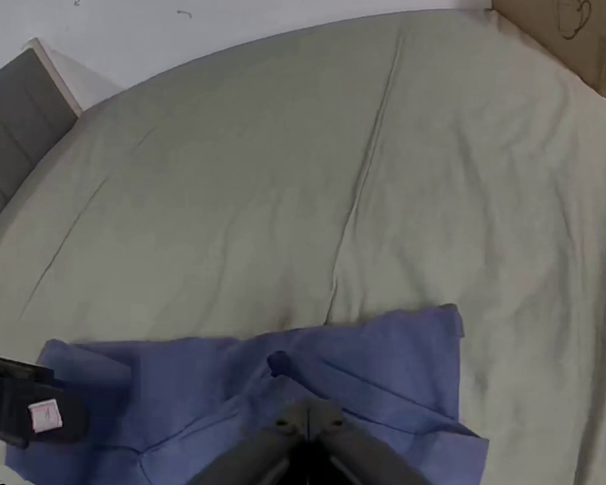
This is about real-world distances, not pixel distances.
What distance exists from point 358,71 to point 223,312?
49.9 centimetres

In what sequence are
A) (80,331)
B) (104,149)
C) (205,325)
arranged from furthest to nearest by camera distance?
(104,149) > (80,331) > (205,325)

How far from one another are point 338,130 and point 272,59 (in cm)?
43.3

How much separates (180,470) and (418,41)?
818 mm

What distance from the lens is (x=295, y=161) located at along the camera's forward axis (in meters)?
0.432

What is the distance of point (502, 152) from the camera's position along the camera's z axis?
0.352m

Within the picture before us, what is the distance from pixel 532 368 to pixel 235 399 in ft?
0.714

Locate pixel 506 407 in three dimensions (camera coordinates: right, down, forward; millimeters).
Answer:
(143, 113, 192)

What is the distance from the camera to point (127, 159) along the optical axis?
2.004 ft

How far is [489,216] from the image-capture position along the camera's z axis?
0.982ft

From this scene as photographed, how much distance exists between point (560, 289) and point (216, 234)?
0.352 meters

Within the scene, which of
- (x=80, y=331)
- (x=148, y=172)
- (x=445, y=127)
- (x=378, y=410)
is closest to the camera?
(x=378, y=410)

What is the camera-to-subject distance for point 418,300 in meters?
0.265

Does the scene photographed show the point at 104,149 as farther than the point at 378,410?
Yes

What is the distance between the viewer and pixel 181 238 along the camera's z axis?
0.396 metres

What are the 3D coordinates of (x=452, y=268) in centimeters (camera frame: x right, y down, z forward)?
(12.9, 2.2, 27.4)

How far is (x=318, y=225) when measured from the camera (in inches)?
13.68

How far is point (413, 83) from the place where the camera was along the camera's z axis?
0.504 meters

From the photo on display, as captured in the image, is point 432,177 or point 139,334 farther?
point 432,177

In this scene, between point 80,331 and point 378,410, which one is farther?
point 80,331

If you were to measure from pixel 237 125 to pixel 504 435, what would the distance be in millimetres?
552

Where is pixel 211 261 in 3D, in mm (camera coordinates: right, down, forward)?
(-98, 19, 357)

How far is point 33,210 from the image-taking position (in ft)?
2.115
